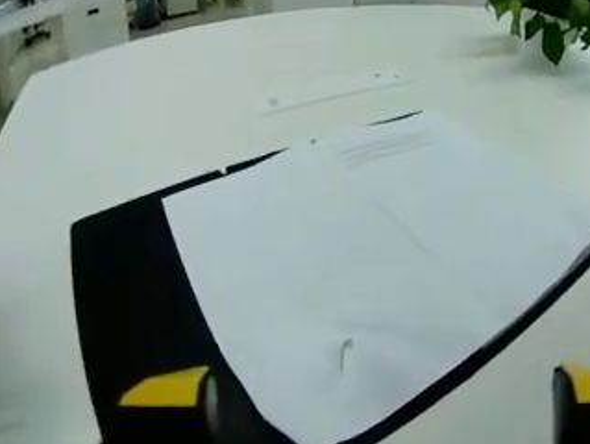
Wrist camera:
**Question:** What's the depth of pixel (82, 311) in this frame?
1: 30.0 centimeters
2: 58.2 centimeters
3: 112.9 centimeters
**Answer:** 1: 30.0 centimeters

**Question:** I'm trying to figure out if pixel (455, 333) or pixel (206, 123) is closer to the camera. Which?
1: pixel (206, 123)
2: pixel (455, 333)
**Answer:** 2: pixel (455, 333)

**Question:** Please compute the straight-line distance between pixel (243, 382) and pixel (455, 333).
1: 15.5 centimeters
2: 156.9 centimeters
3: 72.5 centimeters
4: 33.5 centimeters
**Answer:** 1: 15.5 centimeters

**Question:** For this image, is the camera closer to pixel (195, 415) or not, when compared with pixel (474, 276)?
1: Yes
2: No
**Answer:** 1: Yes

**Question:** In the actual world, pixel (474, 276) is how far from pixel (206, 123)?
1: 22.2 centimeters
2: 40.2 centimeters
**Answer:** 2: 40.2 centimeters

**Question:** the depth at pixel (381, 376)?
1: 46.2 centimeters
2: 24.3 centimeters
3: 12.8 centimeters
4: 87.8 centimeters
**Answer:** 2: 24.3 centimeters

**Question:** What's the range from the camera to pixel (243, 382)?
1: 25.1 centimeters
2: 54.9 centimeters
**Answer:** 1: 25.1 centimeters

